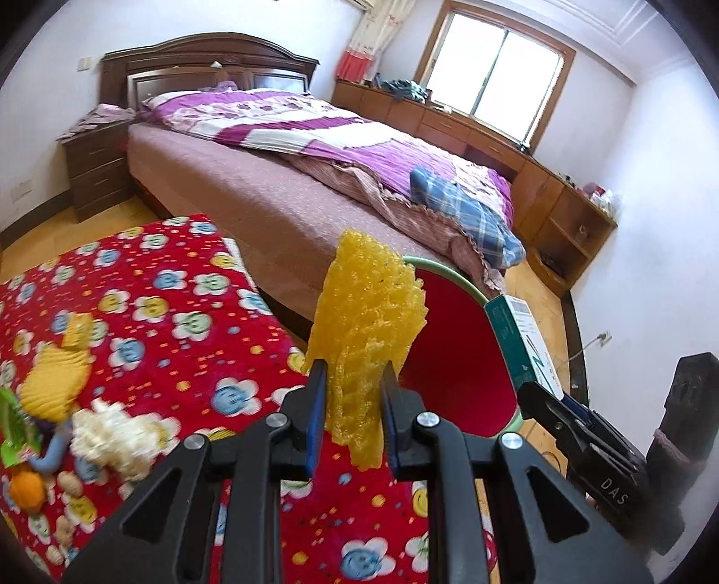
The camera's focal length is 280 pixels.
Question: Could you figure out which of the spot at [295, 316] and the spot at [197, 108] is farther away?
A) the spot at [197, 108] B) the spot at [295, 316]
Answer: A

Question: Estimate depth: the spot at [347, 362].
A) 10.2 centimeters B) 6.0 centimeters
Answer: A

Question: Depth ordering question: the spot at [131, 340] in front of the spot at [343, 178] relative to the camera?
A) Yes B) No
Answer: A

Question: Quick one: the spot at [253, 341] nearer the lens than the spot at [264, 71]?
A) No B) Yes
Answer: B

